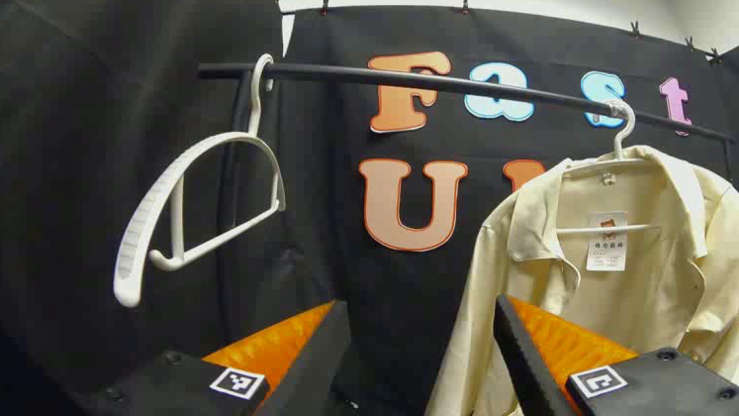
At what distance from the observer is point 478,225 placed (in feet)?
3.054

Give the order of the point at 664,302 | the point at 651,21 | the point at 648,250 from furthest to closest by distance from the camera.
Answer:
1. the point at 651,21
2. the point at 648,250
3. the point at 664,302

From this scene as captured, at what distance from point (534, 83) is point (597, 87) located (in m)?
0.252

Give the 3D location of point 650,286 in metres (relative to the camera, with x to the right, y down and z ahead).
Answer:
(0.327, 0.131, 0.262)

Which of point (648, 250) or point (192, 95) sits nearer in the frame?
point (648, 250)

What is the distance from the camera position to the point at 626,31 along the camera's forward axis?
0.859m

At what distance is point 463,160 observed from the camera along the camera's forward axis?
0.921 m

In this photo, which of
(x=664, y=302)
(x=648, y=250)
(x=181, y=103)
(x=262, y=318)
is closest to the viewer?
(x=664, y=302)

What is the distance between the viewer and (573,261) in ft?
1.169

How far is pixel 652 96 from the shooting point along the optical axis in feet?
2.575

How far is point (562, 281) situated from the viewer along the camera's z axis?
1.058ft

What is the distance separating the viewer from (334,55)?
42.52 inches

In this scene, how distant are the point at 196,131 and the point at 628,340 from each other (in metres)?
0.910

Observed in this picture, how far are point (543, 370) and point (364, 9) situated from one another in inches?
58.40

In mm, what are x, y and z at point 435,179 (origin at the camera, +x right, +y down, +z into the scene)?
(199, -95, 934)

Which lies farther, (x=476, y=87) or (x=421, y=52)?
(x=421, y=52)

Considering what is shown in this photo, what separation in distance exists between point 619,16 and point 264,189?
9.382 feet

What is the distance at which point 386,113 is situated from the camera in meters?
0.970

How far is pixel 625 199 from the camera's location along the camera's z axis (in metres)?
0.314

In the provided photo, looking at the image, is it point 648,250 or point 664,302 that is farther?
point 648,250

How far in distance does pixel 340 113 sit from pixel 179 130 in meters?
0.562

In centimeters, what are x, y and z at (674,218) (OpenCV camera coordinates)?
(34.0, 3.4, 23.7)

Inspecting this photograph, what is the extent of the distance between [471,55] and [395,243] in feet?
2.615
